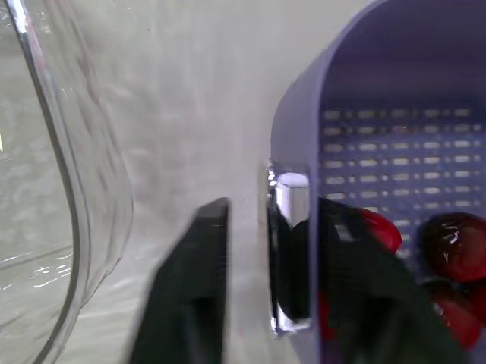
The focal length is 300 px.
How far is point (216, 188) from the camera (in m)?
0.133
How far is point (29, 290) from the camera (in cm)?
12.5
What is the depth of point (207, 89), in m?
0.131
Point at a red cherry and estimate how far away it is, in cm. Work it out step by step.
Position in the image: (452, 238)
Edges: (453, 214), (453, 279)
Apparent size = 279 - 214 = 65 px
True size ≈ 3.1 cm
Distance = focal length × true size / apparent size = 300 × 3.1 / 65 = 14.3 cm
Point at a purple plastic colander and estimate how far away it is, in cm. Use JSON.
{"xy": [382, 119], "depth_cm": 14.2}
